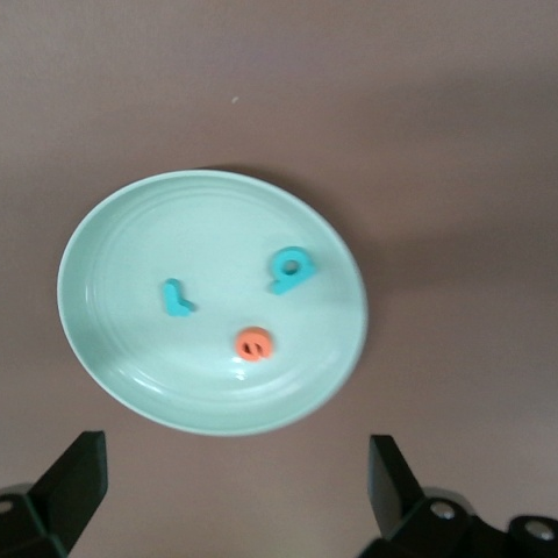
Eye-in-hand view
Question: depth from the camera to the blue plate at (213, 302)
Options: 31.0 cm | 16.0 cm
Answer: 31.0 cm

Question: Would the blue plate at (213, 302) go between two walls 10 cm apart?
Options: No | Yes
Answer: No

